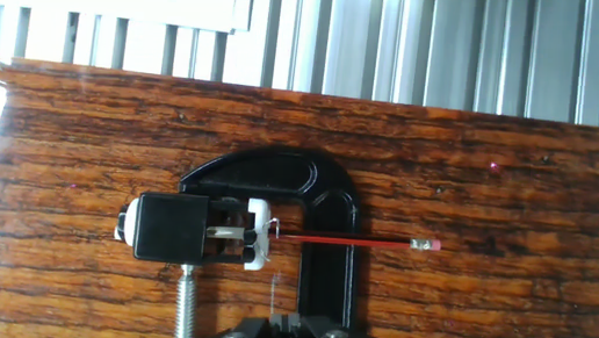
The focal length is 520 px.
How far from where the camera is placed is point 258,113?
1.358ft

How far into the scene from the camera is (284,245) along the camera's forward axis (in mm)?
408

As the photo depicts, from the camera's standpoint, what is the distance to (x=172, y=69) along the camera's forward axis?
16.52 inches

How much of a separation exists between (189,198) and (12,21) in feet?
0.763

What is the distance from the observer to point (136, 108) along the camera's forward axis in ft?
1.368

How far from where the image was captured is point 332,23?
1.371 ft

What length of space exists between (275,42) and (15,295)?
28.5 centimetres

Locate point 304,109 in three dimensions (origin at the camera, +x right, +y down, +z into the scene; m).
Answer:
(0.004, -0.047, 0.413)

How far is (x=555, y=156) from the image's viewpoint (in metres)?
0.406

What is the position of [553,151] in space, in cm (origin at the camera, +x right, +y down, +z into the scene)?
(19.5, -1.3, 40.6)

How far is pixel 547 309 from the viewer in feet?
1.314

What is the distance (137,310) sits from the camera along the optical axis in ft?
1.336

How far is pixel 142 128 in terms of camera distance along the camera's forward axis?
0.416m

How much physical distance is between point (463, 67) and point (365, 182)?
0.388 ft

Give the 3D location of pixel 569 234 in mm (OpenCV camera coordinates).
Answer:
(206, 50, 403)

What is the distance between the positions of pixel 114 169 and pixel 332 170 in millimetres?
172

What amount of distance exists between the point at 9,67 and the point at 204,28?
0.160 m

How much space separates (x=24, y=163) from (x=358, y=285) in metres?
0.279
